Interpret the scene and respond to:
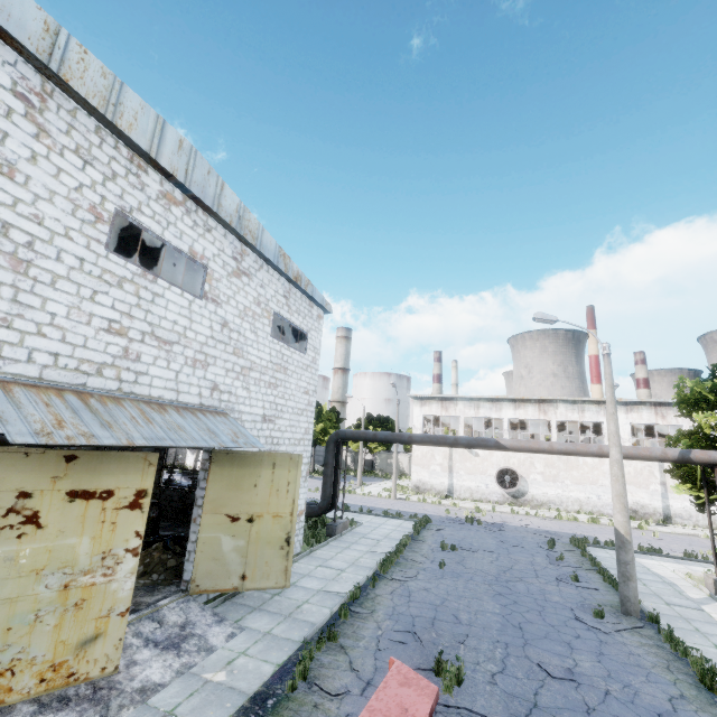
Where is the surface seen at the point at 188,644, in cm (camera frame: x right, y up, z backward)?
(-378, -638, -798)

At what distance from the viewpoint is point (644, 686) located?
7.84m

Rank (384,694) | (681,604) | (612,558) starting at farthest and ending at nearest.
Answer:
1. (612,558)
2. (681,604)
3. (384,694)

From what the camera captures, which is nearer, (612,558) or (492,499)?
(612,558)

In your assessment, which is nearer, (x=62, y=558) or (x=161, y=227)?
(x=62, y=558)

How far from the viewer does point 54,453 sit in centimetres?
629

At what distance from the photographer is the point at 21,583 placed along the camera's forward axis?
5828 mm

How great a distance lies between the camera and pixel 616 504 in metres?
12.1

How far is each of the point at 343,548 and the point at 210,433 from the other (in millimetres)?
10466

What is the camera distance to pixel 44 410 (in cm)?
593

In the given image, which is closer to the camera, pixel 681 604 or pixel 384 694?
pixel 384 694

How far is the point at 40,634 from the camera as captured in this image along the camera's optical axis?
19.3 ft

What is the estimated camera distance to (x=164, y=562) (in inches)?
437

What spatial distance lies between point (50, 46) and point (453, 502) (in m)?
33.2

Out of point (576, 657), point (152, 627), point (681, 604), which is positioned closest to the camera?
point (152, 627)

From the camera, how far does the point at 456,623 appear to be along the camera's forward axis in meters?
10.1

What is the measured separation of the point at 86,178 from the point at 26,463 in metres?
5.66

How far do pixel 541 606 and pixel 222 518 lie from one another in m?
10.5

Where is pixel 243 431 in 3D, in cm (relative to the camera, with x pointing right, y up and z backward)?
(-336, -215, -1050)

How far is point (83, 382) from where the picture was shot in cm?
730

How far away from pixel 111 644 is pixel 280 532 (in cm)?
484

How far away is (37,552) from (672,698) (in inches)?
497

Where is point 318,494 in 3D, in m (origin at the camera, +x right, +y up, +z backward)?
(-3.54, -12.11, -31.91)
